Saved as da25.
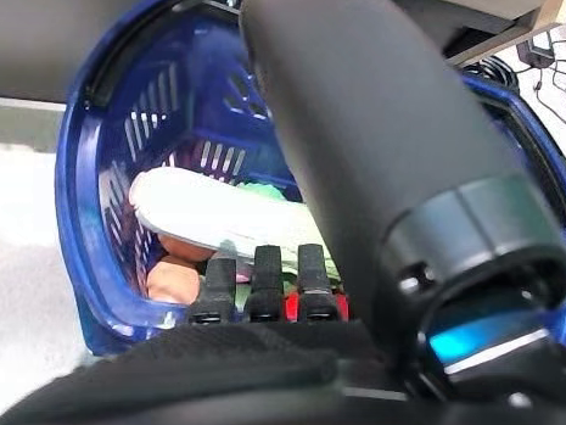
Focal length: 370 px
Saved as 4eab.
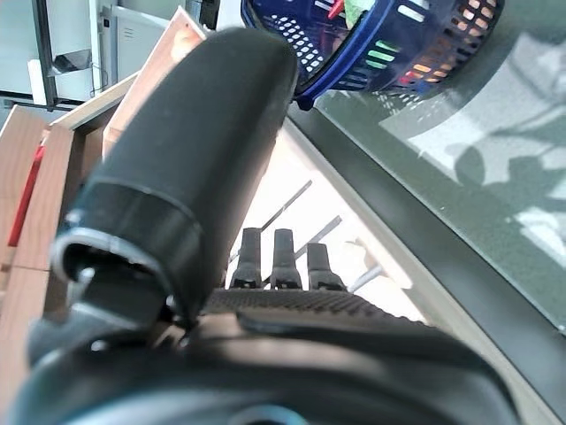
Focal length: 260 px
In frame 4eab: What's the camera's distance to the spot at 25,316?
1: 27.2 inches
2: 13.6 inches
2

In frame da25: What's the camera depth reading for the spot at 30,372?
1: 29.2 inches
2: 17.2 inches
2

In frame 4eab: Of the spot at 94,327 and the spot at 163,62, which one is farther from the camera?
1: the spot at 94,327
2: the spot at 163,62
2

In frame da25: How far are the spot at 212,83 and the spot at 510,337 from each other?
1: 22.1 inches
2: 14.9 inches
2

